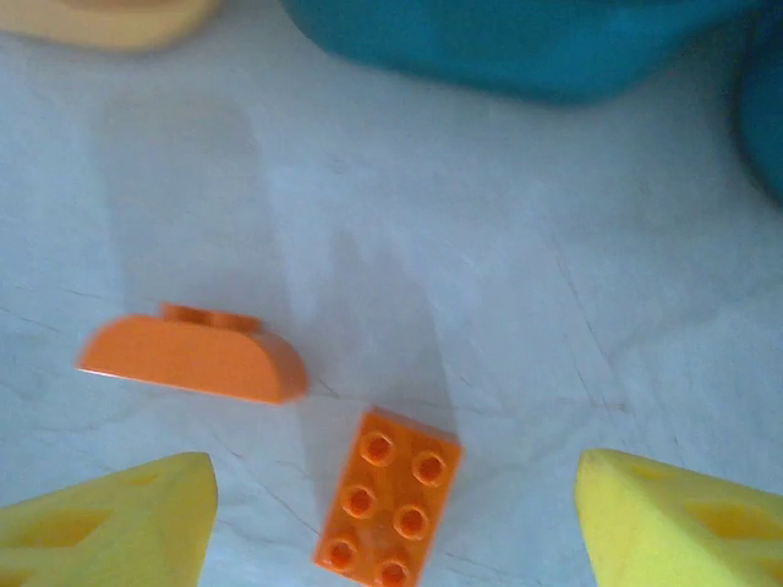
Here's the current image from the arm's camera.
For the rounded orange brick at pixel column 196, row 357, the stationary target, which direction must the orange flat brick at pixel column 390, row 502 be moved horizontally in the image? left
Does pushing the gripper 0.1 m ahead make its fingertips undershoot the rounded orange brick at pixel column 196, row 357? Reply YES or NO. NO
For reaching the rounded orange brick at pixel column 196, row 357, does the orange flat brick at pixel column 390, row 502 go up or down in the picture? up
